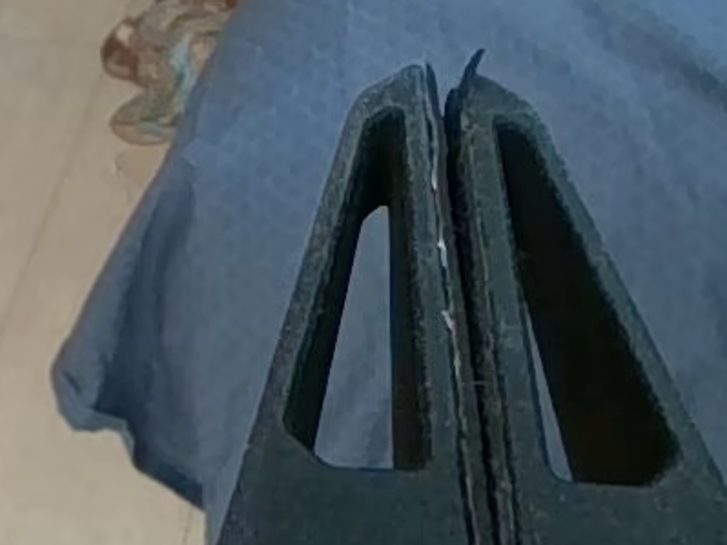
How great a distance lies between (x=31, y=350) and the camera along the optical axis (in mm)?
1135

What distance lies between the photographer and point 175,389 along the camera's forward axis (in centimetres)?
49.5

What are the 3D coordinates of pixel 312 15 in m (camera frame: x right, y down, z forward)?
(-0.020, -0.101, 0.460)

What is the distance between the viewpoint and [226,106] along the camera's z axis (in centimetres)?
45.5

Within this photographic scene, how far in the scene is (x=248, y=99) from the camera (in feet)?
1.483

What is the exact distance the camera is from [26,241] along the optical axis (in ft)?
3.971

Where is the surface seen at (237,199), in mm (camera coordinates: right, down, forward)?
(-47, -28, 442)

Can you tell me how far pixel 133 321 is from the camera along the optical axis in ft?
1.617

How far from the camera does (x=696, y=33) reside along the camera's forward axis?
42.7cm

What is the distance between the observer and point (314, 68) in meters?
0.446

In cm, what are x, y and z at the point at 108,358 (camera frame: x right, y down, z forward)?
(-10.9, 3.6, 51.0)

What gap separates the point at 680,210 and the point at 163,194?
190mm

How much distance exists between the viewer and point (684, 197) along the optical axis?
0.413 m
